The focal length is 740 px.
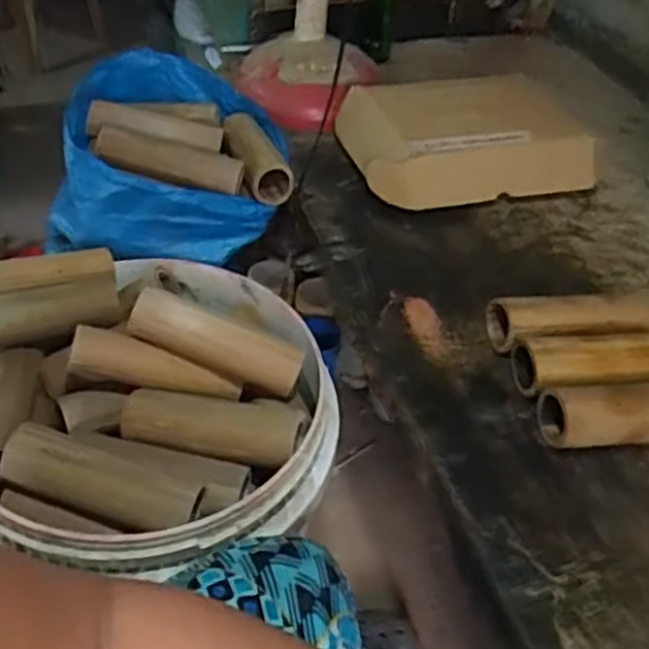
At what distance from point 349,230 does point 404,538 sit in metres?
0.547

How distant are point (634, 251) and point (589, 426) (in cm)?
36.9

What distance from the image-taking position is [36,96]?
99.75 inches

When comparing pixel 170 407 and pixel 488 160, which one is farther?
pixel 488 160

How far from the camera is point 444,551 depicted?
1.189m

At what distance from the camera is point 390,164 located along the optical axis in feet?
2.968

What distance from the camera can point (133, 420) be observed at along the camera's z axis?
0.743 metres

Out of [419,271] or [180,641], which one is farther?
[419,271]

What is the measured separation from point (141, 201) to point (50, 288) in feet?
0.505

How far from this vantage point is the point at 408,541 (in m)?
1.214

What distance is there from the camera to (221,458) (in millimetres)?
722

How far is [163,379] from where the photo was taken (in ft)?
2.517

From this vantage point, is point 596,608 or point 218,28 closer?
point 596,608

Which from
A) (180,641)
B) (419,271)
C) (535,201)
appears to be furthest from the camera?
(535,201)

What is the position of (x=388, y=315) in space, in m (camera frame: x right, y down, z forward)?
(0.069, -0.011, 0.820)

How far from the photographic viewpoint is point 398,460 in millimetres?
1315

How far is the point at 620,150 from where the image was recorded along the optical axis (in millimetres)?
1141

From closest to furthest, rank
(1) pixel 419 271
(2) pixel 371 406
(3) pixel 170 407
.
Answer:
(3) pixel 170 407
(1) pixel 419 271
(2) pixel 371 406

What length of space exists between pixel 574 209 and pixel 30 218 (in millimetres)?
1214

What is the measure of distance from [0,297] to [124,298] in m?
0.143

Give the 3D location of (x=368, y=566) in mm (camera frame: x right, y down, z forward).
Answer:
(65, 375, 1214)

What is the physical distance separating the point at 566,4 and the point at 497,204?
0.644 m

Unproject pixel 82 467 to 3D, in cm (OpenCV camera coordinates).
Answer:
(-21.4, 12.5, 65.8)
